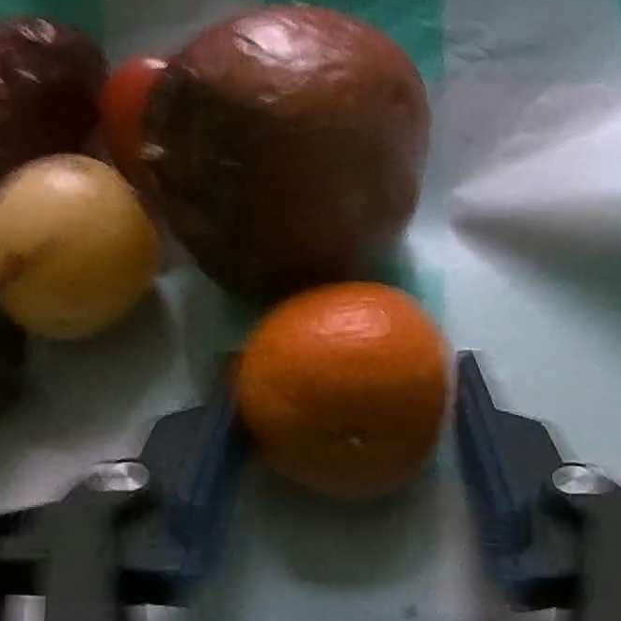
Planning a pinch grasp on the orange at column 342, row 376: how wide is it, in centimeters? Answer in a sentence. The width across the orange at column 342, row 376 works out to 3.8 cm.
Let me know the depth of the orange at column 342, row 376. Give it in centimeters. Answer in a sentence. The orange at column 342, row 376 appears at a camera distance of 9.4 cm.
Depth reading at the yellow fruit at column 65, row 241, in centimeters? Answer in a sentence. The distance from the camera to the yellow fruit at column 65, row 241 comes out to 11.4 cm.
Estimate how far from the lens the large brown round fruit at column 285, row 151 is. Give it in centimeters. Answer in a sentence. Seen from the camera, the large brown round fruit at column 285, row 151 lies at a depth of 10.4 cm.
